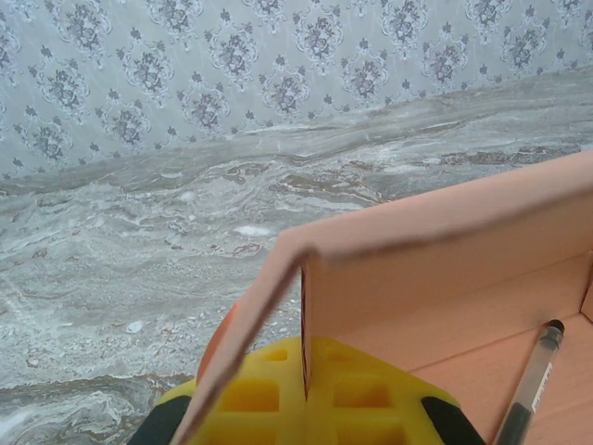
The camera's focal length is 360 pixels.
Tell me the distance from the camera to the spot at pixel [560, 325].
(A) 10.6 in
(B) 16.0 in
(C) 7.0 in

(C)

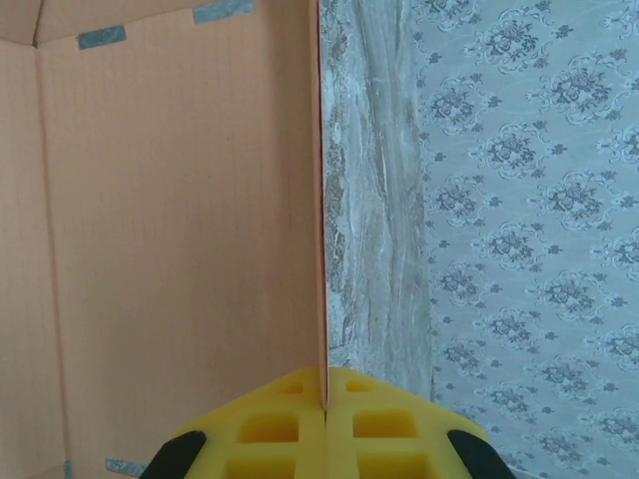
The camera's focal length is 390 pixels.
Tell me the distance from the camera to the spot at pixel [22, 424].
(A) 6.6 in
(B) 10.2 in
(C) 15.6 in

(A)

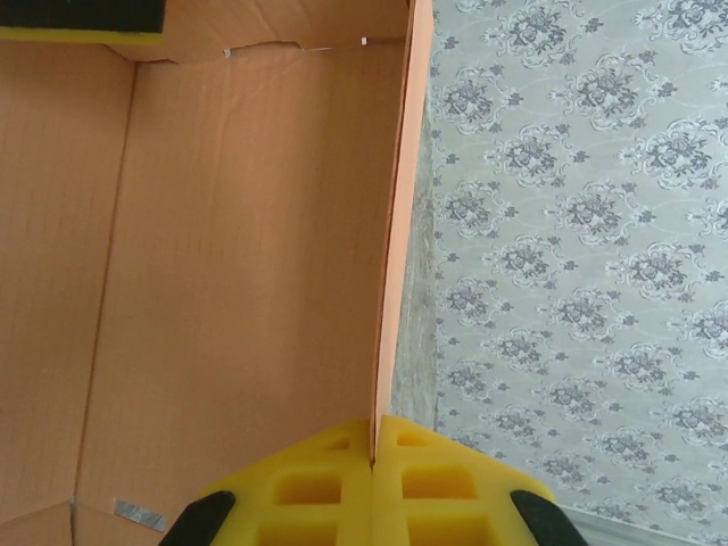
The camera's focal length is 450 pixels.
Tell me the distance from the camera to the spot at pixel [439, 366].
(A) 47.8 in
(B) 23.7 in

(B)

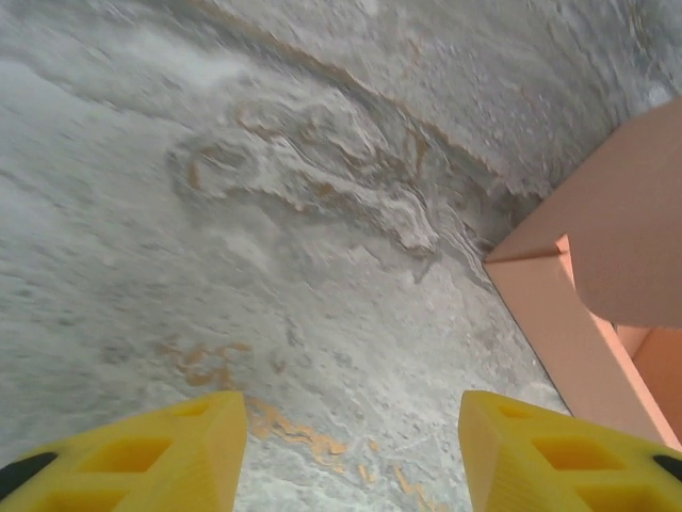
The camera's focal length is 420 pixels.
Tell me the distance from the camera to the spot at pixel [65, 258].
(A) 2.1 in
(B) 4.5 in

(B)

